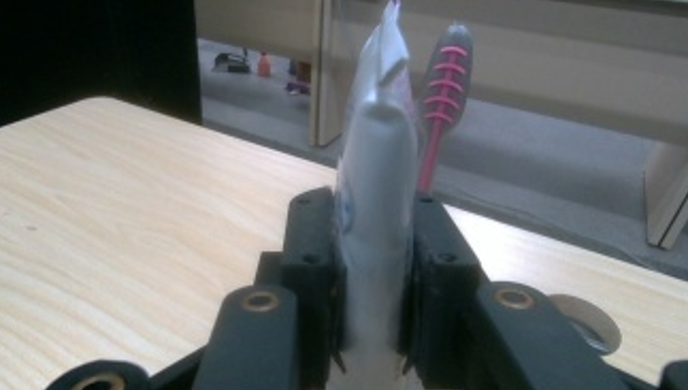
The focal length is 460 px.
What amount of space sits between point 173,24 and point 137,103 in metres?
0.296

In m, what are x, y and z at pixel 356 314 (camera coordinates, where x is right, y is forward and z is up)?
(0.002, 0.081, -0.021)

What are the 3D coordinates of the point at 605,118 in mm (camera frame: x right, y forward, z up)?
(720, 1311, 211)

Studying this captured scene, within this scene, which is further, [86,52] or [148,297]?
[86,52]

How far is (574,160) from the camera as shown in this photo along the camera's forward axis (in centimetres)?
184.9

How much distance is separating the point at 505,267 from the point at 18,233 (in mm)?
346

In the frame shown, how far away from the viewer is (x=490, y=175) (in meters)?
1.718

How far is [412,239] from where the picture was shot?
8.1 centimetres

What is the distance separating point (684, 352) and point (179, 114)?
136.9cm

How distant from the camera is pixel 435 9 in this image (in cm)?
137.7

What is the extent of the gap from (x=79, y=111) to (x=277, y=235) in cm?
31.5

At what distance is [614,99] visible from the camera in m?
1.279

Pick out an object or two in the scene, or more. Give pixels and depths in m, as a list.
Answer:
- pink toothbrush (444, 101): 0.130 m

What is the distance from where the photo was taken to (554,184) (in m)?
1.693

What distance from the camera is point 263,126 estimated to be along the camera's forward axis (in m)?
1.909

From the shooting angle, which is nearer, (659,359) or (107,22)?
(659,359)

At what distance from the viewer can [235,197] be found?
1.235ft

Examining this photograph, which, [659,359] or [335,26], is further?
[335,26]
